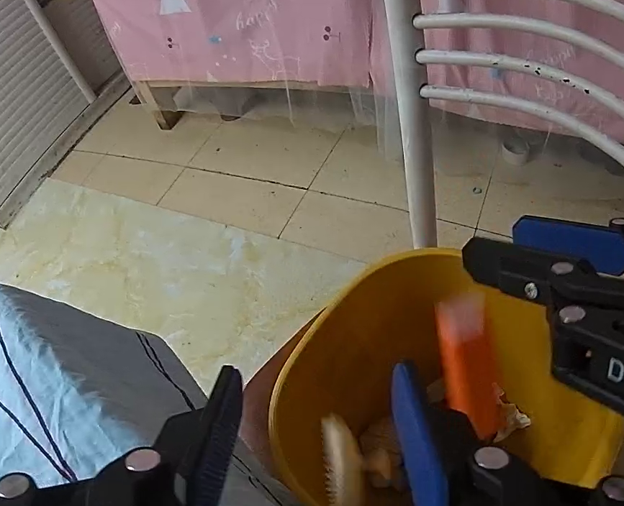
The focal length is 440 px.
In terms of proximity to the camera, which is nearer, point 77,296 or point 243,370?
point 243,370

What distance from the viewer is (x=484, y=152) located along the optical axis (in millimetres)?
1163

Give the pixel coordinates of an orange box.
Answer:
(466,368)

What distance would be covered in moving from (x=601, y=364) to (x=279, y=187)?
1.27 meters

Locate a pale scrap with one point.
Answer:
(340, 465)

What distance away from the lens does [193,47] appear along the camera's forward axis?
4.080ft

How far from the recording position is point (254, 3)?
3.496ft

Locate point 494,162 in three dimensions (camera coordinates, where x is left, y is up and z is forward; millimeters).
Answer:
(-514, 258, 1161)

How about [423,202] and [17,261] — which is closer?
[423,202]

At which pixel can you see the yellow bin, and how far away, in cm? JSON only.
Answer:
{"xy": [312, 411], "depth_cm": 31.7}

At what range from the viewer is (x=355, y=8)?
0.95m

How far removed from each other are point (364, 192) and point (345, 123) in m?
0.21

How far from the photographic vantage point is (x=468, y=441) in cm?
8.2

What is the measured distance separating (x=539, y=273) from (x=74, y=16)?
224.2 cm

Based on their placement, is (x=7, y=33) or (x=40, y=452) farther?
(x=7, y=33)

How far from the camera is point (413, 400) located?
101mm

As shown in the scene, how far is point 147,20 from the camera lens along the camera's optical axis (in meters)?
1.22

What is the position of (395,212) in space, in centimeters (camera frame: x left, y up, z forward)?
(-22.3, 10.9, 116.9)

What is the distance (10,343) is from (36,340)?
0.02 meters

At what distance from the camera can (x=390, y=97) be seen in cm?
108.2
